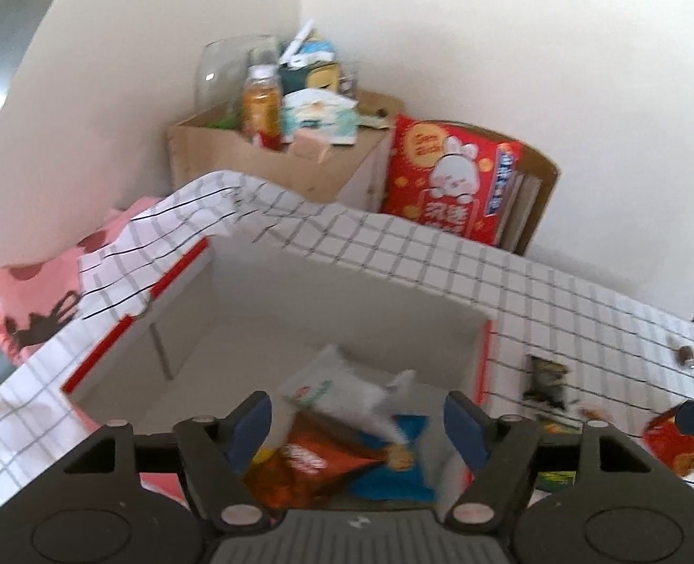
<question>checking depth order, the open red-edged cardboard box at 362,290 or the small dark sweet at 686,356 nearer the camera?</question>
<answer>open red-edged cardboard box</answer>
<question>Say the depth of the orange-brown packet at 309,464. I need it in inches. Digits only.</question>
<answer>10.4</answer>
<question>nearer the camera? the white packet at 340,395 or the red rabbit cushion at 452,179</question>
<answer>white packet</answer>
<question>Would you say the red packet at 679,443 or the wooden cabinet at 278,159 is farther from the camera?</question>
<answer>wooden cabinet</answer>
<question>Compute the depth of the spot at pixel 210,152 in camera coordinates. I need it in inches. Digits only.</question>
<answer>25.5</answer>
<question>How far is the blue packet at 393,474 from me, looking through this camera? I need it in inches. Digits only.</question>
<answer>10.8</answer>
